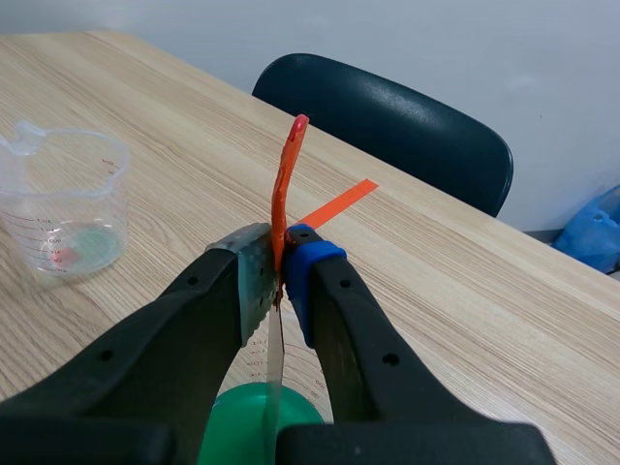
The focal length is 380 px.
In this picture, how far from the camera is the spot at (333, 100)? Answer in cm.

60.4 cm

Distance to the spot at (127, 18) exceeds distance to the spot at (186, 140) by how much? Answer in cm.

27.0 cm

Which is farther out, the spot at (455, 291) or the spot at (376, 368)?

The spot at (455, 291)

